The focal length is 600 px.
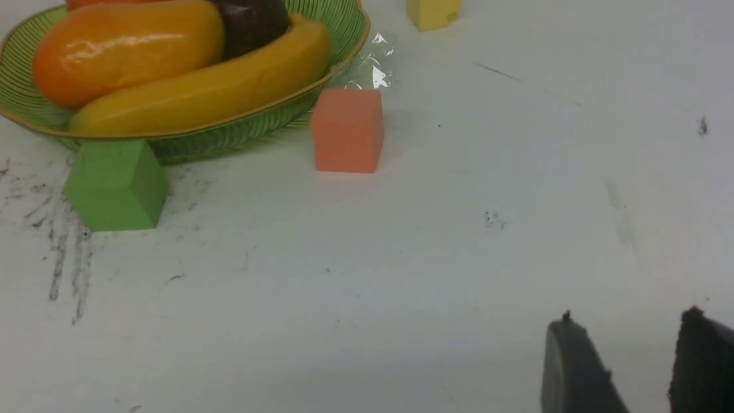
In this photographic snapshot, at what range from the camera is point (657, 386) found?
9.35 inches

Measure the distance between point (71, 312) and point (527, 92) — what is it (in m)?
0.299

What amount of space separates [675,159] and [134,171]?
0.295m

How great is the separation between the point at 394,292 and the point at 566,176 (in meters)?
0.126

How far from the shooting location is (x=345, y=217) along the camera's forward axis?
32.8 centimetres

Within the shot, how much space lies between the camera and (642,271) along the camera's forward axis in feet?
0.923

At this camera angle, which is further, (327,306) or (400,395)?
(327,306)

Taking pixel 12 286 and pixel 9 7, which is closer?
pixel 12 286

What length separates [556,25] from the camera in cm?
46.7

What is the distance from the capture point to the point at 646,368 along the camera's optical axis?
0.244m

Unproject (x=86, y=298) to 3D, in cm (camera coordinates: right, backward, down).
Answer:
(-13.7, -30.2, 4.5)

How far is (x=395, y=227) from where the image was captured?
1.046ft

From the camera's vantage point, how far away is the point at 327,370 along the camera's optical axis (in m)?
0.259

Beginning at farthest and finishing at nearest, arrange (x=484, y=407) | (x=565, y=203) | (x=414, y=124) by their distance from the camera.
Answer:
(x=414, y=124) > (x=565, y=203) > (x=484, y=407)

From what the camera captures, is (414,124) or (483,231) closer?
(483,231)

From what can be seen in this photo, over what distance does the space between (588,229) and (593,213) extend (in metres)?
0.012

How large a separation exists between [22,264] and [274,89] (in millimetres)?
170

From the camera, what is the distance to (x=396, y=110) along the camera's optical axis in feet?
1.312

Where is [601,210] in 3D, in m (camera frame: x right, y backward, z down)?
(0.124, -0.314, 0.002)

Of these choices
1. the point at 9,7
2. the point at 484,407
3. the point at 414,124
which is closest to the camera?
the point at 484,407

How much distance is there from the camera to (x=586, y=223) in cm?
30.7

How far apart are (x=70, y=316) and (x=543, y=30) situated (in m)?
0.374

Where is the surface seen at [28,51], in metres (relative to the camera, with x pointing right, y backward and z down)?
(-0.233, -0.431, -0.107)
